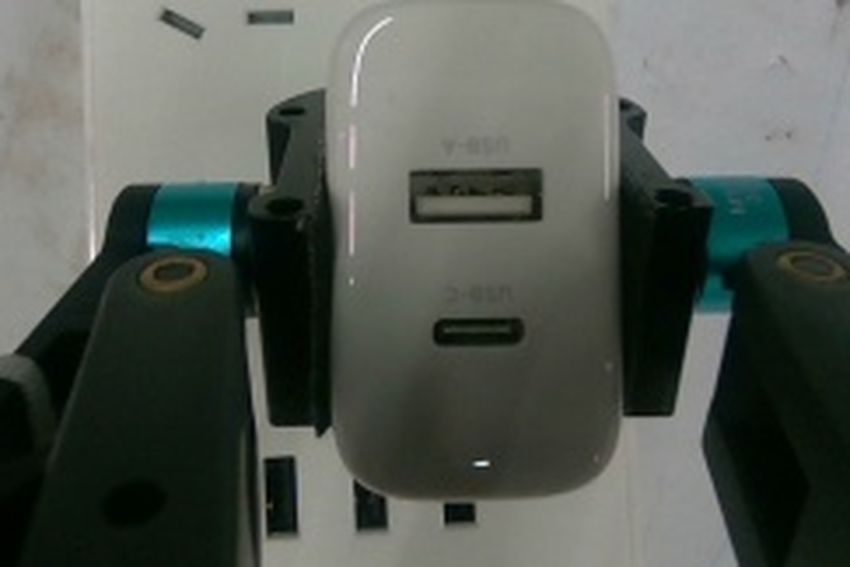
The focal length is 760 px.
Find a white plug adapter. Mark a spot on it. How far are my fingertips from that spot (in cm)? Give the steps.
Where the fingertips would meet: at (448, 239), depth: about 11.2 cm
White plug adapter: at (473, 162), depth: about 8.7 cm
Forward = object depth - fingertip depth = 8.7 - 11.2 = -2.5 cm
Right of the fingertips: about 0.1 cm
Down from the fingertips: about -1.0 cm
Distance = sqrt(forward^2 + right^2 + down^2) = sqrt((-2.5)^2 + 0.1^2 + (-1.0)^2) = 2.7 cm
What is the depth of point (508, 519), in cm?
12.1
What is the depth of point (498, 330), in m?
0.09
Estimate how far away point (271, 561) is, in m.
0.12
